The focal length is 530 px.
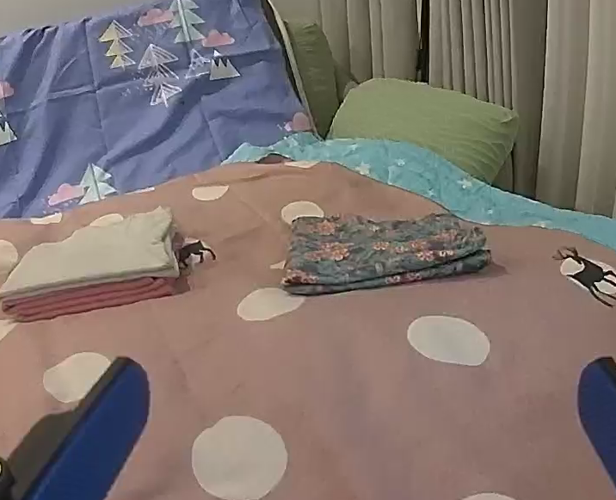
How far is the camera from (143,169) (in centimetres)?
119.4

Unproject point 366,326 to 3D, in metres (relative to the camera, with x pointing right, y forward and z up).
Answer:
(0.050, 0.450, -0.066)

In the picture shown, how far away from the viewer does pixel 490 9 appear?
1.020 metres

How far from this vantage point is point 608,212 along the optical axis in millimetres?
979

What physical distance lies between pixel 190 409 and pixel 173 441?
35 millimetres

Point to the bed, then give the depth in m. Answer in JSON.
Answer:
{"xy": [327, 396], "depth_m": 0.384}

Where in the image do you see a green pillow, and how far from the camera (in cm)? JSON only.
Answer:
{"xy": [421, 125], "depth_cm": 107.6}

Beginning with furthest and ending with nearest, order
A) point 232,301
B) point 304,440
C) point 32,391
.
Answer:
point 232,301
point 32,391
point 304,440

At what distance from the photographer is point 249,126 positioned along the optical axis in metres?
1.280

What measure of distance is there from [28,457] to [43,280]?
0.559 m

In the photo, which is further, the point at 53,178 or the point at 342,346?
the point at 53,178

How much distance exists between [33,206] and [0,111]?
0.261 metres

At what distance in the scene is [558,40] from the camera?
3.080 feet

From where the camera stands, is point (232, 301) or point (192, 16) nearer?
point (232, 301)

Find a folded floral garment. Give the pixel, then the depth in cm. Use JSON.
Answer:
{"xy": [387, 251], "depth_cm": 56.1}

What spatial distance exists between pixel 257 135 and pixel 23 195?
23.32 inches

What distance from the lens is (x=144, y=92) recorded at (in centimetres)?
124.3

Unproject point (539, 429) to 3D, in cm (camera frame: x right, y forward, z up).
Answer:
(15.7, 32.9, -12.8)

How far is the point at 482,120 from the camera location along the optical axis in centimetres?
96.5

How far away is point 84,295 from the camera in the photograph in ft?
1.871
